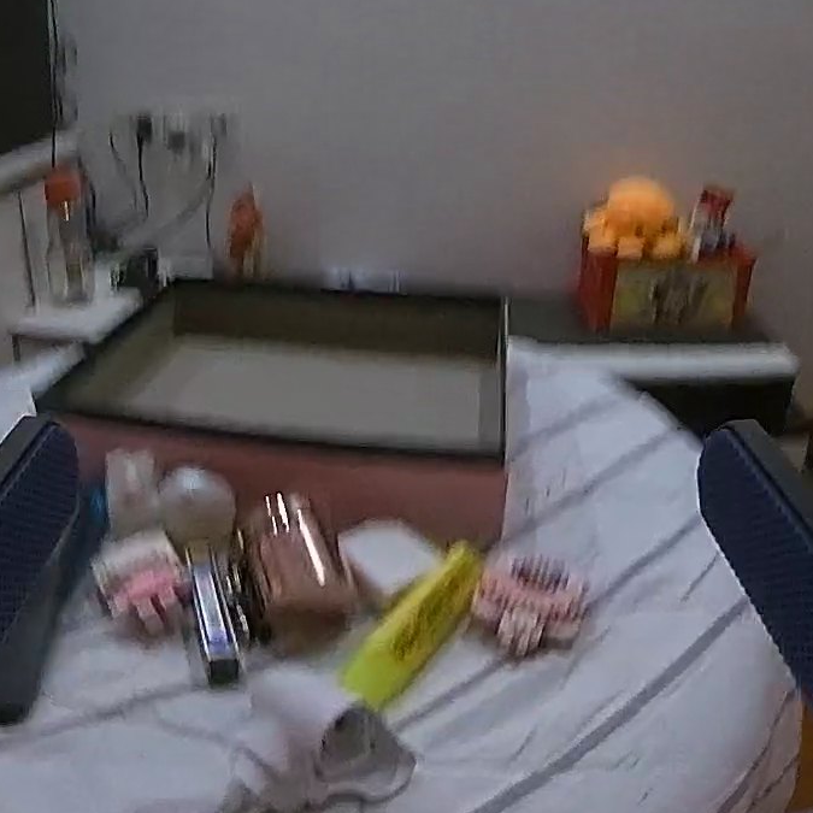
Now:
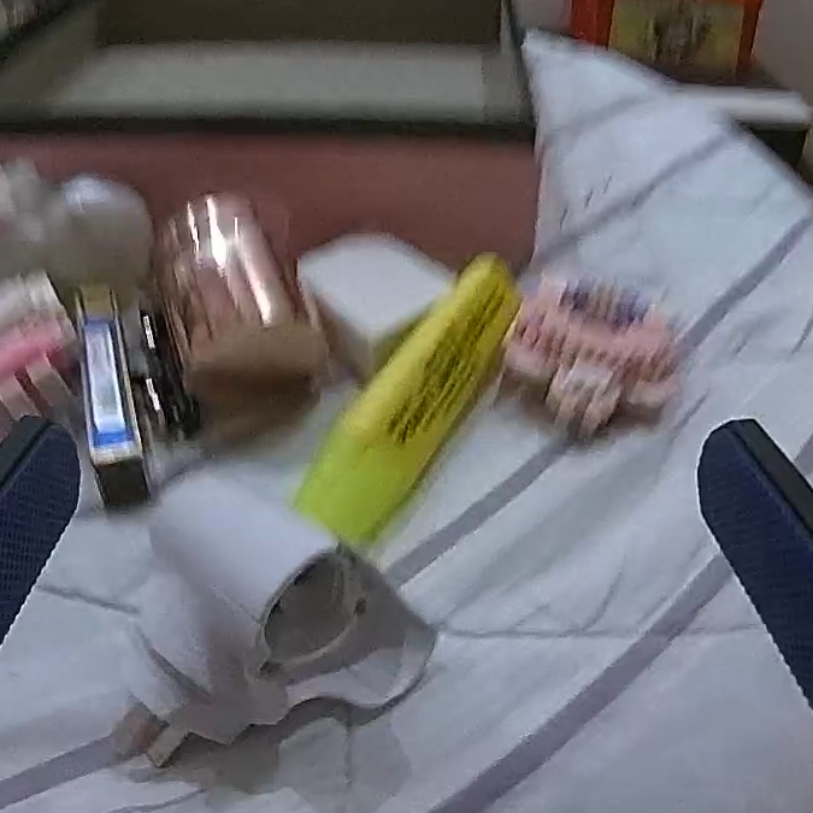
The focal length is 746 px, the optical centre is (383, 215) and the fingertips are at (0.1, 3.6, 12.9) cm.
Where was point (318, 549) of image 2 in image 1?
[352, 702]
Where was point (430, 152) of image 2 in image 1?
[431, 472]
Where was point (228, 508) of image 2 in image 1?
[304, 684]
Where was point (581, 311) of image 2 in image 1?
[523, 578]
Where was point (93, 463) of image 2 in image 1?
[205, 659]
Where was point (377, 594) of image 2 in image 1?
[383, 736]
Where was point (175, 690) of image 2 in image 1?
[265, 777]
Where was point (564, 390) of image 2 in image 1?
[506, 628]
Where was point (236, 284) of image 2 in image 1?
[300, 554]
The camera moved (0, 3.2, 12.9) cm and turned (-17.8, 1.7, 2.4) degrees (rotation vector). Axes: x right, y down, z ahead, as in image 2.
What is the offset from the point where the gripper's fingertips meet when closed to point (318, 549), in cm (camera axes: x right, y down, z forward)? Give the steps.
Same point in image 1: (352, 702)
Lens distortion: too large to triangulate
Depth ≈ 12.7 cm
Right of the camera ≈ -1.2 cm
Down from the camera ≈ 6.1 cm
From the fingertips = (right, down, depth) - fingertips = (-1.2, 6.1, 12.7) - (0.1, 3.6, 12.9) = (-1.3, 2.5, -0.2) cm
If I closed now, would that point be between the fingertips? no
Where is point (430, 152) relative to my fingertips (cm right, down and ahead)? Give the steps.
Same point in image 1: (431, 472)
Lens distortion: too large to triangulate
Depth ≈ 25.5 cm
Right of the camera = (x - centre x) × depth / focal length = (430 - 383) × 25.5 / 746 = 1.6 cm
Down from the camera = (y - centre y) × depth / focal length = (152 - 215) × 25.5 / 746 = -2.2 cm
From the fingertips = (right, down, depth) - fingertips = (1.6, -2.2, 25.5) - (0.1, 3.6, 12.9) = (1.5, -5.8, 12.6) cm
If I closed now, would that point be between the fingertips? no
